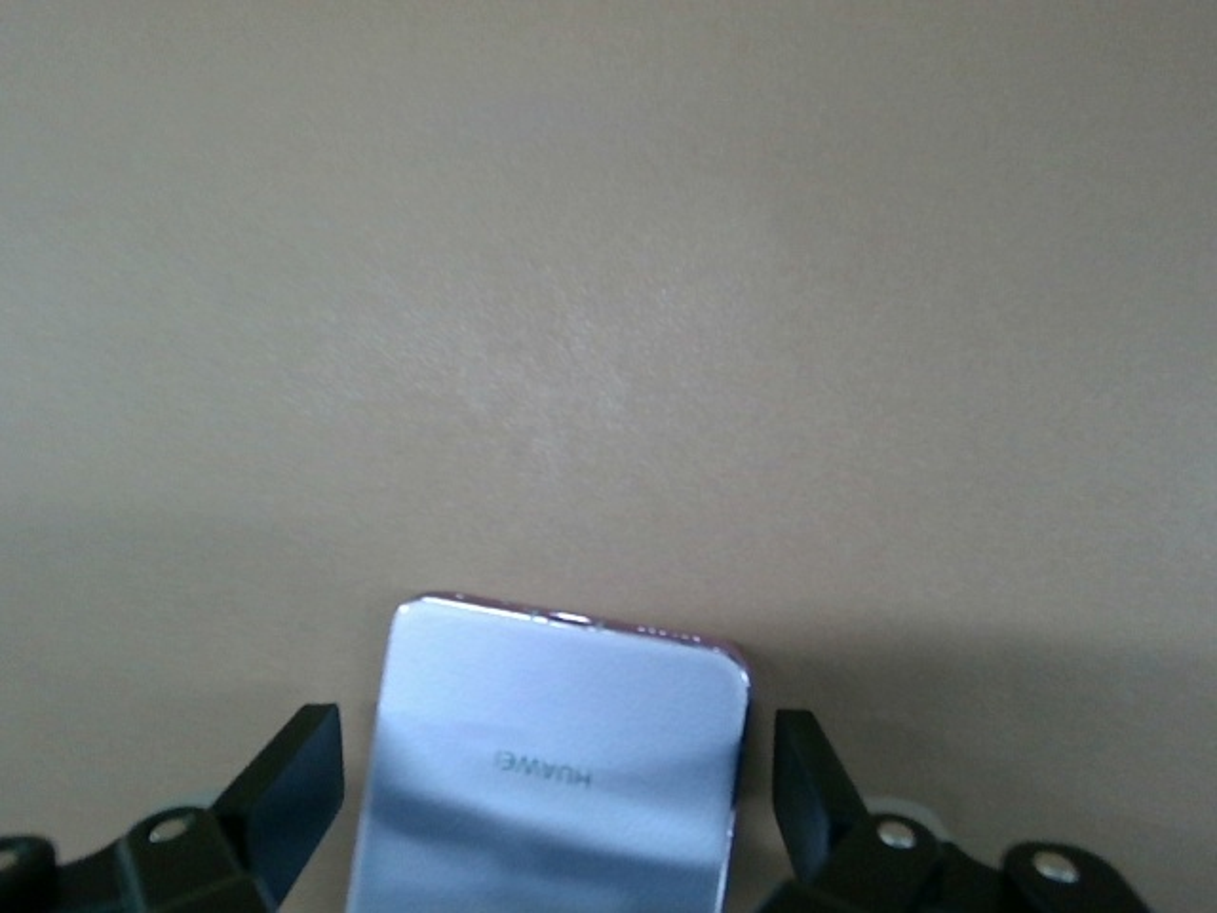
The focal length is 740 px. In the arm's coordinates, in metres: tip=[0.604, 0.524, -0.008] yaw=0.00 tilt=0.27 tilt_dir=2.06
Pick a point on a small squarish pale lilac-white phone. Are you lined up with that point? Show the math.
Small squarish pale lilac-white phone: at (552, 780)
Where the gripper would land: (564, 727)
Error right in the image ≈ -0.001 m
Error up in the image ≈ -0.009 m
Image right, in the arm's axes = (cos(yaw), sin(yaw)) = (cos(0.00), sin(0.00)) = (1.000, 0.000)
Image up, in the arm's axes = (-sin(yaw), cos(yaw)) = (0.000, 1.000)
Move = error right · image right + error up · image up = -0.001 · (1.000, 0.000) + (-0.009) · (0.000, 1.000) = (-0.001, -0.009) m
Target = tip + move = (0.604, 0.524) + (-0.001, -0.009) = (0.603, 0.515) m
Distance to move = √((-0.001)² + (-0.009)²) = 0.009 m
Lined up (within 0.02 m)? 0.009 < 0.02, so yes
